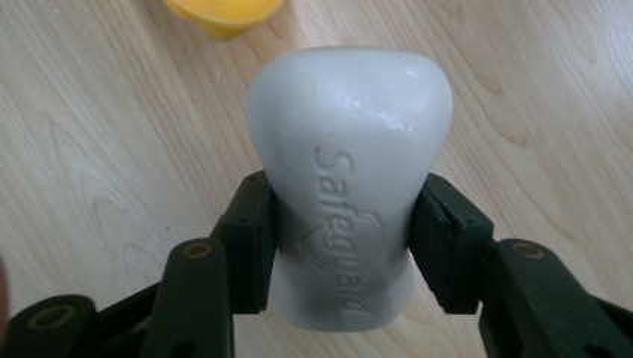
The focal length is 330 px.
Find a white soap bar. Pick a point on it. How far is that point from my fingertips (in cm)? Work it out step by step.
Where the fingertips would meet: pixel (341, 197), depth: about 11.2 cm
White soap bar: pixel (350, 106), depth: about 7.1 cm
Ahead = object depth - fingertip depth = 7.1 - 11.2 = -4.1 cm
Right of the fingertips: about -0.1 cm
Down from the fingertips: about -2.2 cm
Total distance = sqrt(ahead^2 + right^2 + down^2) = sqrt((-4.1)^2 + (-0.1)^2 + (-2.2)^2) = 4.7 cm
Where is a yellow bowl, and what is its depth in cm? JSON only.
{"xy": [224, 18], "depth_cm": 13.2}
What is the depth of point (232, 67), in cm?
17.5
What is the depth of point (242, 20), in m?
0.13
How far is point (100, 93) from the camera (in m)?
0.17
